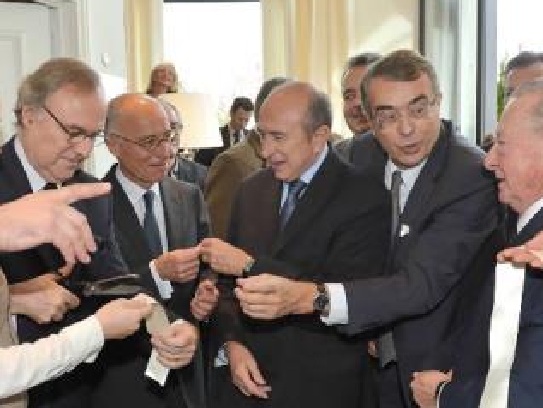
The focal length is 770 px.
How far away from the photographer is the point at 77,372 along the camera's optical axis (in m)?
2.38

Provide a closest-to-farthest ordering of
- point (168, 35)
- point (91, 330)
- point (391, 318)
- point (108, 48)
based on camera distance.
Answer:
point (91, 330) < point (391, 318) < point (108, 48) < point (168, 35)

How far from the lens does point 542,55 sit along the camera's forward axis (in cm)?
370

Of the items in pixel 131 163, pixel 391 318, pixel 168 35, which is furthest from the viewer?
pixel 168 35

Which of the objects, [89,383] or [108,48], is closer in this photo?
[89,383]

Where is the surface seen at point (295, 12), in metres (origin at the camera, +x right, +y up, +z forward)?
(0.21, 1.76, 7.22)

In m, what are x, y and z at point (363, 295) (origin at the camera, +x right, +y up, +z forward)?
(0.27, -0.27, 2.26)

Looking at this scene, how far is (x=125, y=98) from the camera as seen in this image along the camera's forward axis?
2813 mm

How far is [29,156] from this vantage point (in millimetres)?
2323

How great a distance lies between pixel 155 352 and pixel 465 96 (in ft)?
18.1

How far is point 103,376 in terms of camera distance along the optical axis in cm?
248

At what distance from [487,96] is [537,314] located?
5.56m

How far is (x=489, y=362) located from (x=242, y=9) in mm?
6650

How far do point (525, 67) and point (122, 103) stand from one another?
1.93 metres

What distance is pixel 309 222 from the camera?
2.43m

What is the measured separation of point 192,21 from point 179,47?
11.6 inches

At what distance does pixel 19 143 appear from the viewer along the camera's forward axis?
2344 mm

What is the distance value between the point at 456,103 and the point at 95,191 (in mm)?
6350

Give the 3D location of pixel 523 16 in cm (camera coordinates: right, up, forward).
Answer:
(203, 151, 647)

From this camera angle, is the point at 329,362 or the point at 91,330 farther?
the point at 329,362

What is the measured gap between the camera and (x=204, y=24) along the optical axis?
7792mm

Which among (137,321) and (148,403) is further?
(148,403)

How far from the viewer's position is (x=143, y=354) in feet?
8.31
